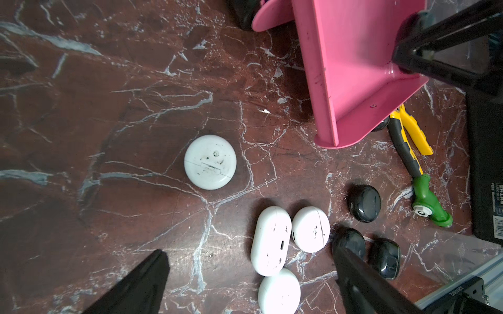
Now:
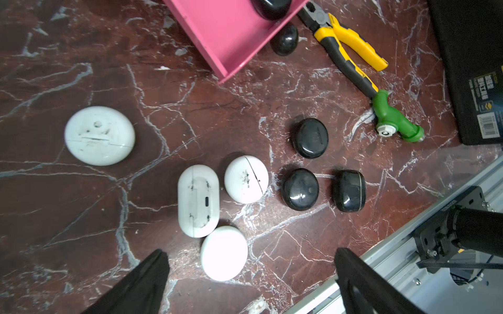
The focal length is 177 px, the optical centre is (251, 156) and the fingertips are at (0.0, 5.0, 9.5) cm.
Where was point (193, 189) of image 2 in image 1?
[274, 231]
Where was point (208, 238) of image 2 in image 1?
[272, 278]
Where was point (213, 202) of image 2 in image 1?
[286, 246]
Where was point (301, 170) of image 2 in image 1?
[353, 231]
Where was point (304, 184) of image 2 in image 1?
[357, 246]
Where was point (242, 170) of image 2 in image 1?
[313, 222]
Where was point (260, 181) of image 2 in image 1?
[324, 235]
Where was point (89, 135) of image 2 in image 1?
[208, 162]
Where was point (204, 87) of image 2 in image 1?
[292, 135]
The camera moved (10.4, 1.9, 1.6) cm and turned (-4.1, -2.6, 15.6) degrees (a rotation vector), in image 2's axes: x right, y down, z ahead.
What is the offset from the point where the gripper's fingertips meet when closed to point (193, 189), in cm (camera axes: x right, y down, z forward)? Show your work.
Match in image 1: (274, 231)
Lens distortion: small
Corrected for the turn = (274, 231) rotated by (4.1, 2.6, -15.6) degrees = (299, 207)
Shift in x = 299 − 193 = 106 px
Pixels from centre = 299 − 251 = 48 px
Depth = (focal length × move right − pixels from centre × move ahead) ÷ shift = (177 × 10.4 − 48 × 1.6) ÷ 106 = (1840.8 − 76.8) ÷ 106 = 1764 ÷ 106 = 16.6 cm
Right of the camera ≈ -5.4 cm
Down from the camera ≈ 2.9 cm
From the fingertips = (right, down, depth) − fingertips = (-5.4, 2.9, 16.6) − (0.0, 5.0, 9.5) = (-5.4, -2.1, 7.1) cm
Between the fingers? no
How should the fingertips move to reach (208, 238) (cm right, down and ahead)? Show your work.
Match in image 1: (272, 278)
Lens distortion: small
Corrected for the turn = (272, 278) rotated by (4.1, 2.6, -15.6) degrees = (308, 251)
Shift in x = 308 − 208 = 100 px
Pixels from centre = 308 − 251 = 57 px
Depth = (focal length × move right − pixels from centre × move ahead) ÷ shift = (177 × 10.4 − 57 × 1.6) ÷ 100 = (1840.8 − 91.2) ÷ 100 = 1749.6 ÷ 100 = 17.5 cm
Right of the camera ≈ -4.2 cm
Down from the camera ≈ 7.6 cm
From the fingertips = (right, down, depth) − fingertips = (-4.2, 7.6, 17.5) − (0.0, 5.0, 9.5) = (-4.2, 2.6, 8.0) cm
Between the fingers? no
